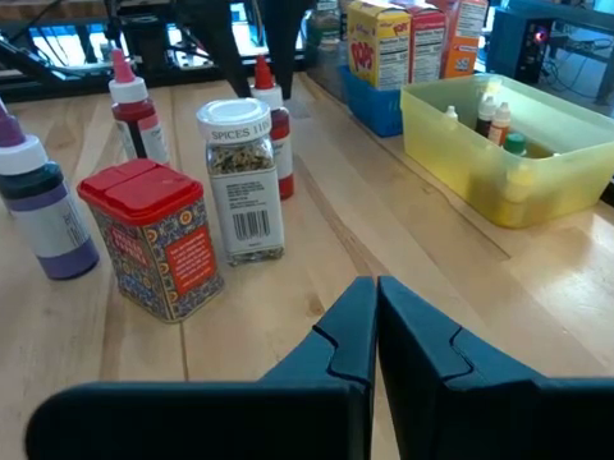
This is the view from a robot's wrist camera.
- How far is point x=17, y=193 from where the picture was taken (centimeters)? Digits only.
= 26.3
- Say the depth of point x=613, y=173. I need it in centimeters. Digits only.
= 31.6
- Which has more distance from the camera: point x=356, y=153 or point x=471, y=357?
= point x=356, y=153
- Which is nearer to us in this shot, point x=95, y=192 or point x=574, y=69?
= point x=95, y=192
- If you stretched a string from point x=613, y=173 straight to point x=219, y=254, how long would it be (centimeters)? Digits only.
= 32.0
